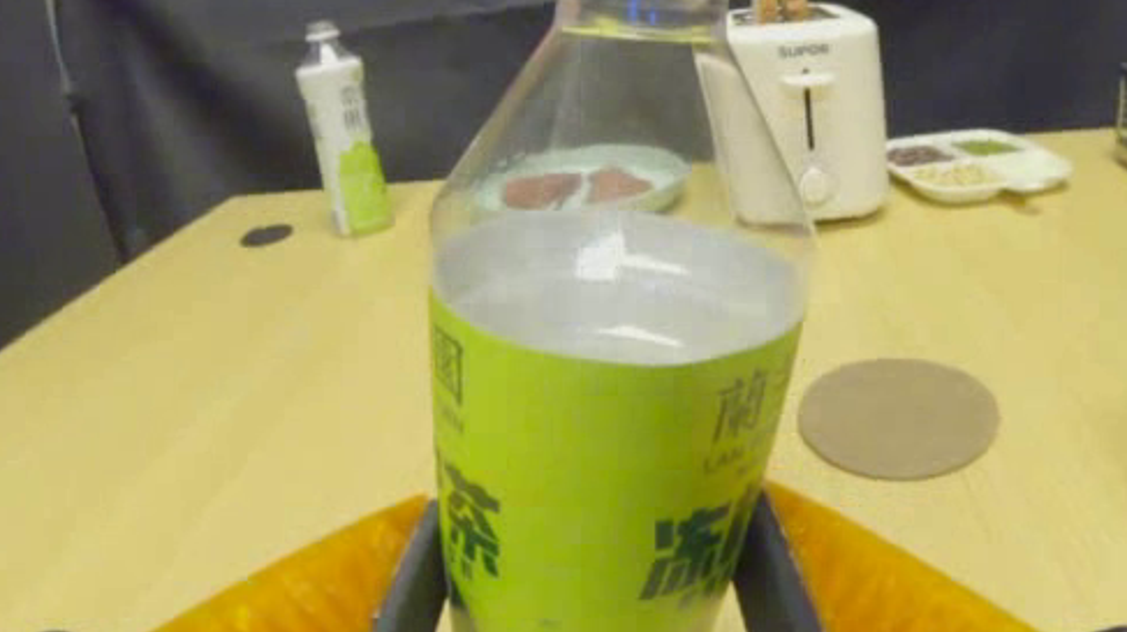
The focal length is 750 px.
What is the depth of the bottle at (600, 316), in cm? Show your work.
Actual size ≈ 5.4 cm
Edges: (431, 316), (801, 316)
Size in the image = 801 − 431 = 370 px
Distance from the camera = focal length × actual size / size in the image = 750 × 5.4 / 370 = 10.9 cm
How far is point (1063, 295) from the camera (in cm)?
40.0
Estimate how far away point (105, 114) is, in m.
0.828
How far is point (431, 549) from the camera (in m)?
0.127
